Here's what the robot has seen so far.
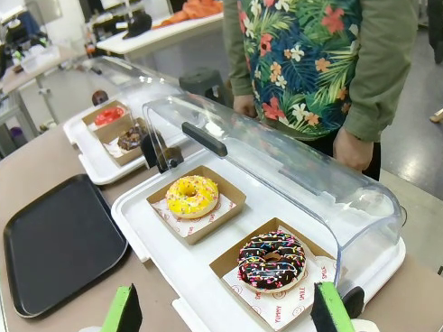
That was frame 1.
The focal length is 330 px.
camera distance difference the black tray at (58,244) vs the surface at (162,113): 3.5 inches
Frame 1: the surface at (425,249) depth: 49.6 inches
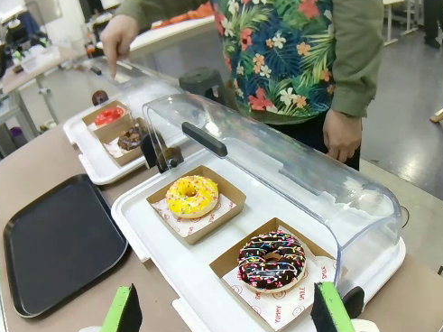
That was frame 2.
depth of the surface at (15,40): 33.8 inches
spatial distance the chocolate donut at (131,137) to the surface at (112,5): 163.6 inches
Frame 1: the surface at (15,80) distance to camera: 81.1 inches
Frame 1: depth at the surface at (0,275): 21.5 inches
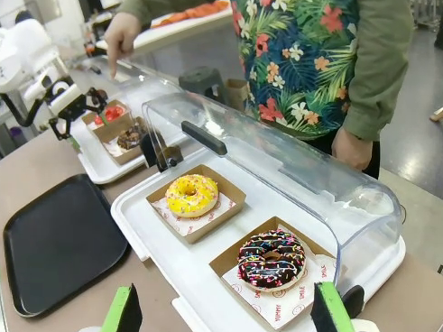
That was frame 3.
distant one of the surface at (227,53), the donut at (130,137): The surface at (227,53)
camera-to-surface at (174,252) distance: 20.2 inches
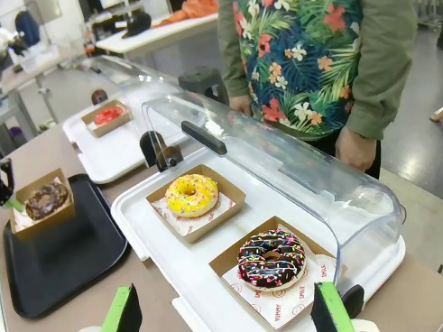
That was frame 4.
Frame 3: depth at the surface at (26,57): 24.7 inches
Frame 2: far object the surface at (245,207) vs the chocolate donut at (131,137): The chocolate donut at (131,137)
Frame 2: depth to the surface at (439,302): 13.6 inches
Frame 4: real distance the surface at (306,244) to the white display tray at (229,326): 6.3 inches
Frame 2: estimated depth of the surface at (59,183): 30.1 inches
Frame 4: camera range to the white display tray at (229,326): 15.4 inches
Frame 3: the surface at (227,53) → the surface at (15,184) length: 125.7 inches
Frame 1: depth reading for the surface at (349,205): 12.2 inches
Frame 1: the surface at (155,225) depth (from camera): 22.4 inches
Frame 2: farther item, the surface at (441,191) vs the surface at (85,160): The surface at (441,191)
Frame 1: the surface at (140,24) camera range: 77.5 inches
